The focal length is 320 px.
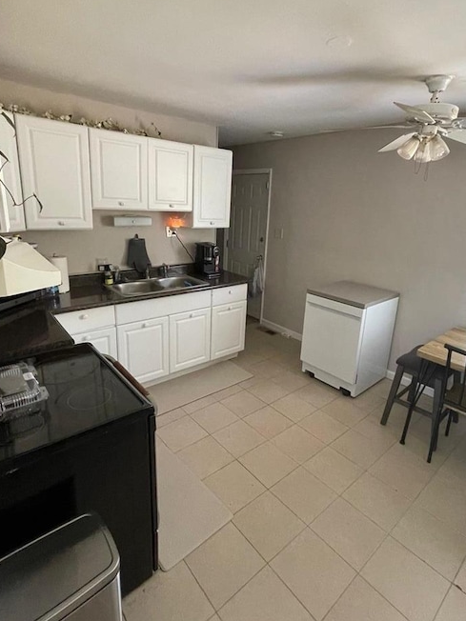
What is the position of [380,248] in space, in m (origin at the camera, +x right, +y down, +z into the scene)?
(1.48, -0.63, 3.16)

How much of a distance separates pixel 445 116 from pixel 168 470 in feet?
8.41

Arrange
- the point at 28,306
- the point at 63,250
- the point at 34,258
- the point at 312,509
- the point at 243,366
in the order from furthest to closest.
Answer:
the point at 243,366 → the point at 63,250 → the point at 28,306 → the point at 312,509 → the point at 34,258

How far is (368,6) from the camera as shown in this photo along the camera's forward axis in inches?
44.0

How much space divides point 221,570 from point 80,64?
9.24 feet

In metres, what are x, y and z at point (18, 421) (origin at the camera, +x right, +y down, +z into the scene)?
(-0.77, 0.39, 1.23)

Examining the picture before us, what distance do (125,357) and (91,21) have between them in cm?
216

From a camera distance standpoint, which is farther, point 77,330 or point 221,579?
point 77,330

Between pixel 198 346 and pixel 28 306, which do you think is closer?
pixel 28 306

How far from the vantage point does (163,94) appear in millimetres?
2328

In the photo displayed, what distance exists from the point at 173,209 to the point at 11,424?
2240 millimetres

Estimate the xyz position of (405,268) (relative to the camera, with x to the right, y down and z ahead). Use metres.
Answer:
(1.65, -0.41, 3.01)

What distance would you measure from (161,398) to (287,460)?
1.22 meters

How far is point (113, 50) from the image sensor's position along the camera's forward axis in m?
1.62

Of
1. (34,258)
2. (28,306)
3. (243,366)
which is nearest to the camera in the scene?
(34,258)

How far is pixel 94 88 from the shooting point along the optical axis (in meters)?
2.27

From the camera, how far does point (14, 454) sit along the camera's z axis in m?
1.08

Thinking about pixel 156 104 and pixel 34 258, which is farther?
pixel 156 104

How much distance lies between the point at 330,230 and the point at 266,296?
137 centimetres

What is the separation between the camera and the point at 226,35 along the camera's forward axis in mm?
1401

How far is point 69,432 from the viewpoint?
1.17m

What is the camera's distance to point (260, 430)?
256cm

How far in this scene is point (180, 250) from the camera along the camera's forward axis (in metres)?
3.47
